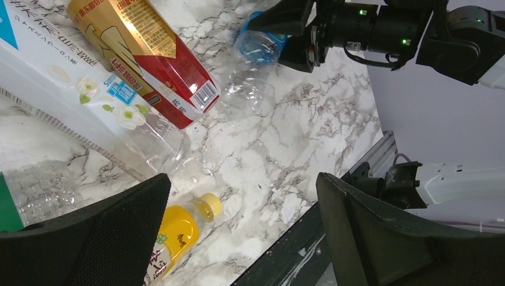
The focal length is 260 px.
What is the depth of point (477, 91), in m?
0.613
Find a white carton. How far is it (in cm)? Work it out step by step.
Position in the image: (47, 101)
Edge pixels: (56, 127), (103, 66)
Size in pixels = √((103 − 56)² + (127 − 66)²) = 77 px
Real size ≈ 5.9 cm
Distance from the camera = focal length × real size / size in pixels = 260 × 5.9 / 77 = 19.9 cm
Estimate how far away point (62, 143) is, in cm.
23.0
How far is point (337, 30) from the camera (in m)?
0.333
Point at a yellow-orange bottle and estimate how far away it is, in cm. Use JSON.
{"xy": [172, 235], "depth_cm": 23.8}
